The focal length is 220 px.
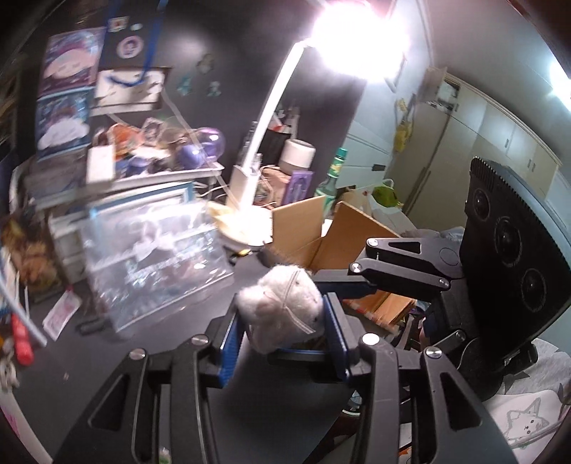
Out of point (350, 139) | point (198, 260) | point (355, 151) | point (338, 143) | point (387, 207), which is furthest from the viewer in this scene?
point (387, 207)

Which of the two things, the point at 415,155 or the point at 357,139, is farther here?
the point at 415,155

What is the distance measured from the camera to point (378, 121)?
1295 millimetres

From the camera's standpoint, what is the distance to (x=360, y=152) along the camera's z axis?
3.467ft

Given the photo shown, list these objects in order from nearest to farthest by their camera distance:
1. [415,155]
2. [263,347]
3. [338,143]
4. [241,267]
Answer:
[263,347] < [241,267] < [338,143] < [415,155]

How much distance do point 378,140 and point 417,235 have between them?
712 millimetres

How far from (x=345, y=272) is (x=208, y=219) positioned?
28.9 cm

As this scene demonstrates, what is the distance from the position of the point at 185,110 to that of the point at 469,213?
1.760 feet

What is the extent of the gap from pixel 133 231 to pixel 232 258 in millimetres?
204

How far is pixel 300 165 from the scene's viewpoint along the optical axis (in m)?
0.593

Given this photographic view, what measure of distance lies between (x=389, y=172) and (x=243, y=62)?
8.146 ft

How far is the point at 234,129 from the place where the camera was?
533 mm

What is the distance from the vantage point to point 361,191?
1361 mm

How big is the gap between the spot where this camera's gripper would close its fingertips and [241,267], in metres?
0.297

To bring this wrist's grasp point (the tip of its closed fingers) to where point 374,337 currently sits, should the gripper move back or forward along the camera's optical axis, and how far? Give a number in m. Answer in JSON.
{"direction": "back", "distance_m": 0.053}

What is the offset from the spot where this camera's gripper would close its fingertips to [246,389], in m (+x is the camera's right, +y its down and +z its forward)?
(-0.049, 0.155, 0.100)

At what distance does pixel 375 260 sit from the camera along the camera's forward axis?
5.40 inches

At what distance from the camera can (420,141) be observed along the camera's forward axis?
6.763 feet

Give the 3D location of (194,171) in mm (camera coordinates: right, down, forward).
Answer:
(-150, -116, 329)

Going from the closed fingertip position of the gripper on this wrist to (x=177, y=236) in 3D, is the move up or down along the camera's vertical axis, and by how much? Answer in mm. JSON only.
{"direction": "up", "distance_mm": 42}

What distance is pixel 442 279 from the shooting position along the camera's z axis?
0.117m

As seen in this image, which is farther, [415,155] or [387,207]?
[415,155]

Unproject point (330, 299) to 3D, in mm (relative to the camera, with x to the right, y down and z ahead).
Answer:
(24, 30, 108)

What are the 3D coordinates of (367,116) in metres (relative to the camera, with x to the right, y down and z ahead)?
(0.487, -0.732, 1.074)

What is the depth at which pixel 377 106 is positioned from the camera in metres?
1.179

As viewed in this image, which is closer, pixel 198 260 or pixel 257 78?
pixel 198 260

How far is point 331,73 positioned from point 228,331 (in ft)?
2.281
